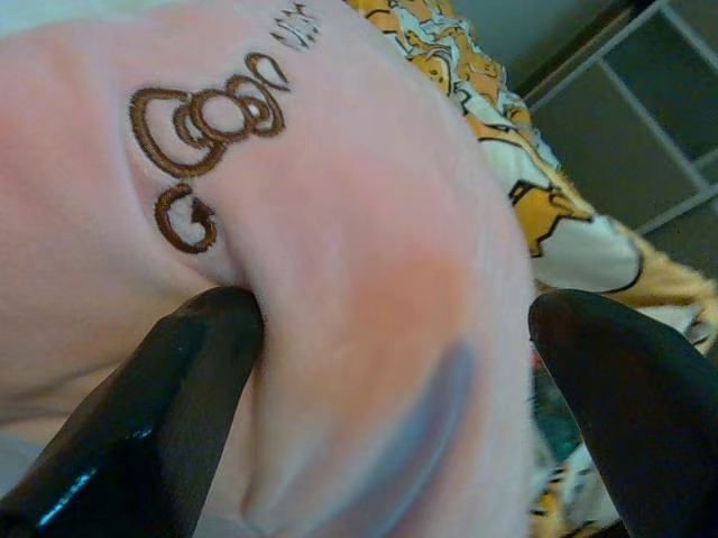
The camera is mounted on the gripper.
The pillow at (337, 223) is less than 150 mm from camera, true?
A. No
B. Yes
B
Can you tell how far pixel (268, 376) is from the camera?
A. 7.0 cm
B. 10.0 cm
B
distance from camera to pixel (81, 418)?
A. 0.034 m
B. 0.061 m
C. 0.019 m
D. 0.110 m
B
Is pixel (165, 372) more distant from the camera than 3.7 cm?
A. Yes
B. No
A
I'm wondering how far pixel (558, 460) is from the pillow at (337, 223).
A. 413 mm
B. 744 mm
A
